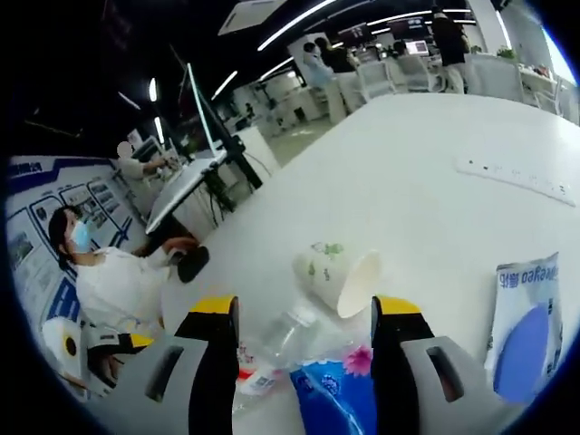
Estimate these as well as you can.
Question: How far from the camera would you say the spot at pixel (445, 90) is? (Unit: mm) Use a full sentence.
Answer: The estimated depth of the spot at pixel (445, 90) from the camera is 1671 mm.

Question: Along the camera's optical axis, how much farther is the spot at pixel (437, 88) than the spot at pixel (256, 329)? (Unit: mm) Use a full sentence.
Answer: The spot at pixel (437, 88) sits deeper in the scene than the spot at pixel (256, 329), by 1486 mm.

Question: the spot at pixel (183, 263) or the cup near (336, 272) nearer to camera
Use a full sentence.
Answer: Comparing the spot at pixel (183, 263) and the cup near (336, 272), the smaller distance from the camera belongs to the cup near (336, 272).

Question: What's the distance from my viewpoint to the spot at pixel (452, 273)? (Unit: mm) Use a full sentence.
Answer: The spot at pixel (452, 273) lies at roughly 155 mm from the camera.

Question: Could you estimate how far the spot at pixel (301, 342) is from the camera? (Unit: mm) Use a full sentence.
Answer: Along the camera's viewing axis, the spot at pixel (301, 342) is 172 mm out.

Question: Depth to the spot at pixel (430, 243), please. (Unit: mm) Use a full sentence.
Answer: Seen from the camera, the spot at pixel (430, 243) lies at a depth of 196 mm.

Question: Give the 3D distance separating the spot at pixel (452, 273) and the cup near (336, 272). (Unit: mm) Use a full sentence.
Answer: As the crow flies, the spot at pixel (452, 273) to the cup near (336, 272) is 137 mm.

